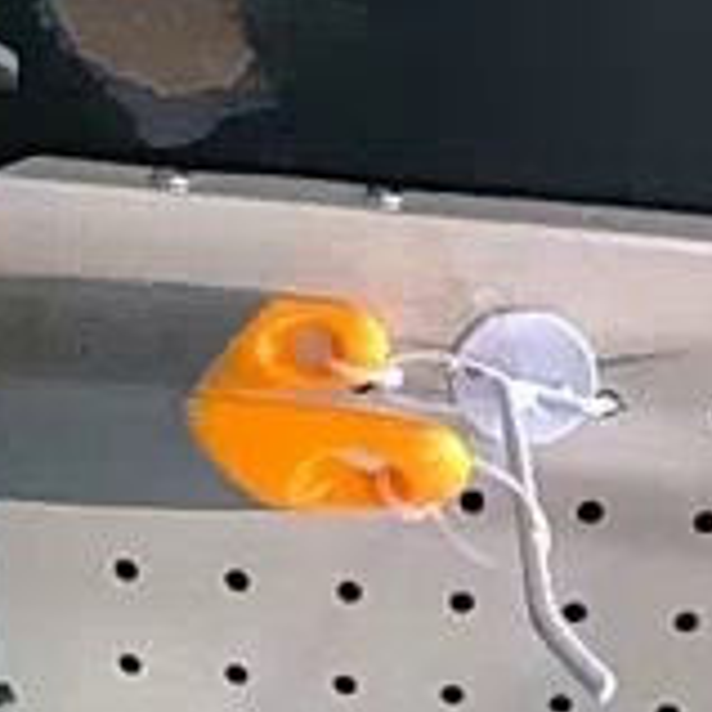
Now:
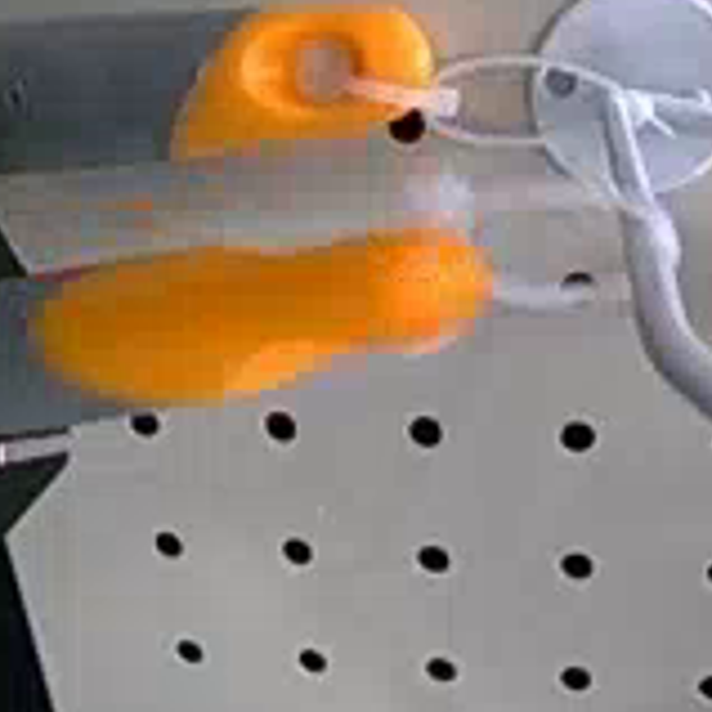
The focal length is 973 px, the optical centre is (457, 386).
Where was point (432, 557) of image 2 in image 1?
[343, 683]
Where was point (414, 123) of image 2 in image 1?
[369, 387]
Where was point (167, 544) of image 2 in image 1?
[129, 663]
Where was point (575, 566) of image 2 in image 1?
[450, 695]
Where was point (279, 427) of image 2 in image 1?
[235, 580]
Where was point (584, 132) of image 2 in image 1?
[486, 401]
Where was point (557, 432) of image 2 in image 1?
[447, 597]
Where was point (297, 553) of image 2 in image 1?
[236, 675]
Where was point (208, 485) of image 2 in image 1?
[170, 620]
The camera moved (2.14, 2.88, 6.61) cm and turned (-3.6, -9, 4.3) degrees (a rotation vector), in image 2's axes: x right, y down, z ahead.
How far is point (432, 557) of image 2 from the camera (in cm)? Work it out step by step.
In image 1: (343, 683)
Lens distortion: small
Corrected for the turn = (343, 683) rotated by (3.6, 9, -4.3) degrees = (517, 618)
Shift in x = 517 − 432 = 85 px
Pixels from centre = 517 − 457 = 60 px
Depth = (focal length × move right − pixels from centre × move ahead) / shift = (973 × 2.14 − 60 × 6.61) / 85 = (2082.22 − 396.6) / 85 = 1685.62 / 85 = 19.8 cm
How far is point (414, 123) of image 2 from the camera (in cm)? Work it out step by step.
In image 1: (369, 387)
Lens distortion: small
Corrected for the turn = (369, 387) rotated by (3.6, 9, -4.3) degrees = (520, 327)
Shift in y = 327 − 123 = 204 px
Pixels from centre = 327 − 386 = -59 px
Depth = (focal length × move down − pixels from centre × move ahead) / shift = (973 × 2.88 − (-59) × 6.61) / 204 = (2802.24 − (-389.99)) / 204 = 3192.23 / 204 = 15.6 cm
